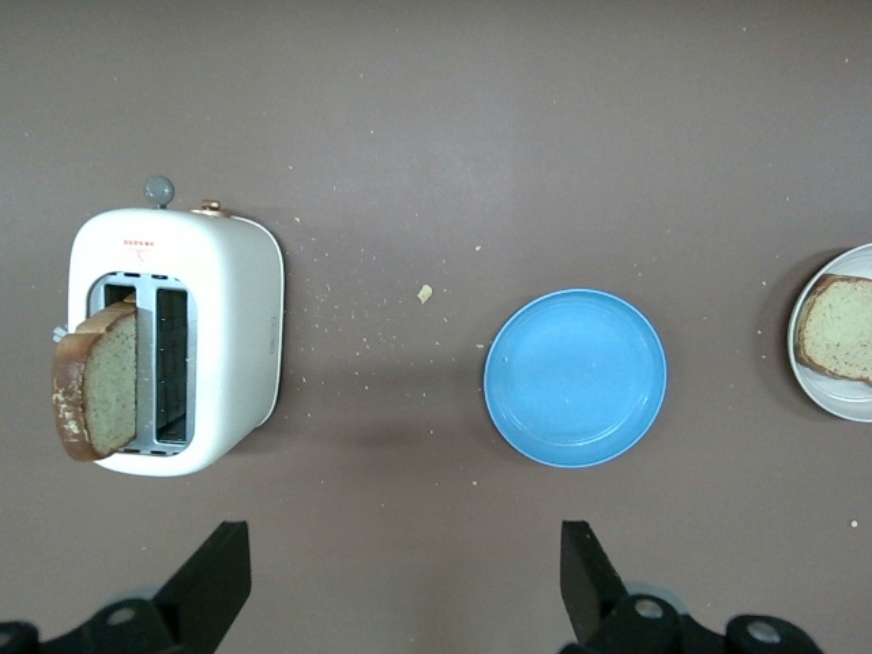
Imagine arms parked at each side of the frame. Which arm, right or left, would need to stretch more to reach the toaster?
right

If this photo were rotated 90 degrees counterclockwise, would the toaster end up nearer the bottom or top?
bottom

